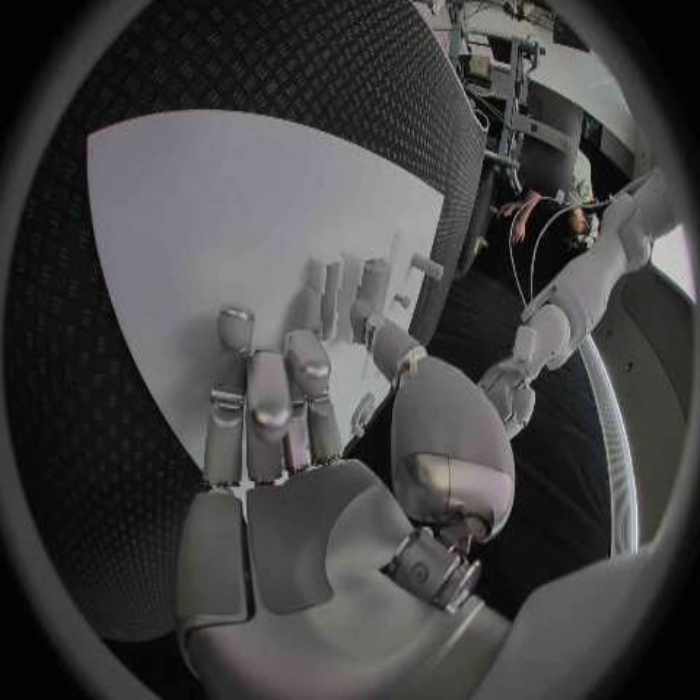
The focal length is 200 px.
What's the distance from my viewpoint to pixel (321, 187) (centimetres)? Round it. Approx. 10 cm.
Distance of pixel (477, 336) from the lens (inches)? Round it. Approx. 60 in.
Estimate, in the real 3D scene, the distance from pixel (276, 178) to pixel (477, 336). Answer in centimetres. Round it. Approx. 190 cm.
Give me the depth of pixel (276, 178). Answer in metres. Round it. Approx. 0.08 m.
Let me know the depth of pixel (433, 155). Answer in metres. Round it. Approx. 0.19 m.
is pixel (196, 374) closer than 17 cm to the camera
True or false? True.
